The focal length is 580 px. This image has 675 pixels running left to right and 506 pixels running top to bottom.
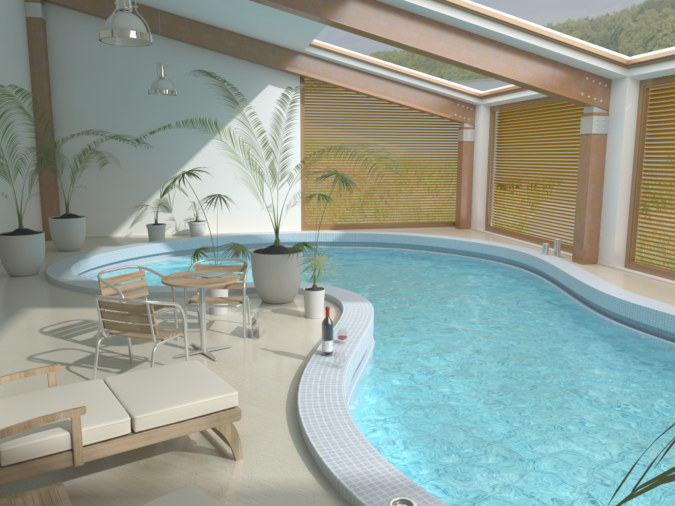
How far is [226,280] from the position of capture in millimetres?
5237

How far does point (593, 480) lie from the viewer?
3791mm

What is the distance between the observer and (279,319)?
6577 mm

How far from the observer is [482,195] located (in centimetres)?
1441

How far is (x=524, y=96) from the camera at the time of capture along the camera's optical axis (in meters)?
12.2

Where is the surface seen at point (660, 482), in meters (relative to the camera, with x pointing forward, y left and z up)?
(0.25, -0.14, -0.10)

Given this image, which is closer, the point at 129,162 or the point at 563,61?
the point at 563,61

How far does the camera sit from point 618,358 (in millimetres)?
6084

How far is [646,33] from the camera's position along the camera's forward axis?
16.0 meters

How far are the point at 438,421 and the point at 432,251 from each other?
8.52m

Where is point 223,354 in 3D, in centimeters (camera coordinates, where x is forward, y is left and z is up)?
(542, 105, -94)

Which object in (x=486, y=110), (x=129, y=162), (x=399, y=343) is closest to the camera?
(x=399, y=343)

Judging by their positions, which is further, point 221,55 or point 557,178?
point 221,55

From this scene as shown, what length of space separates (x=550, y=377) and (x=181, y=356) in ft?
11.4

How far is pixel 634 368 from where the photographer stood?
580 centimetres

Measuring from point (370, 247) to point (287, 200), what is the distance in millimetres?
2330

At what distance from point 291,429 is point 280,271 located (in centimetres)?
332

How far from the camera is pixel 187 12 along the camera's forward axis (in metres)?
12.1

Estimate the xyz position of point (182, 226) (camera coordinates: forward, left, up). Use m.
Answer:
(13.60, 3.60, 0.61)

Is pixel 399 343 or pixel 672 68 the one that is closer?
pixel 399 343

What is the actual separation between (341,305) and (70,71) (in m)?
9.22

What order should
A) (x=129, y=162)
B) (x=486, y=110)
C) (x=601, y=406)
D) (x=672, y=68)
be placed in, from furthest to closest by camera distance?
(x=486, y=110), (x=129, y=162), (x=672, y=68), (x=601, y=406)

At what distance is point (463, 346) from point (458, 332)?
1.70 ft
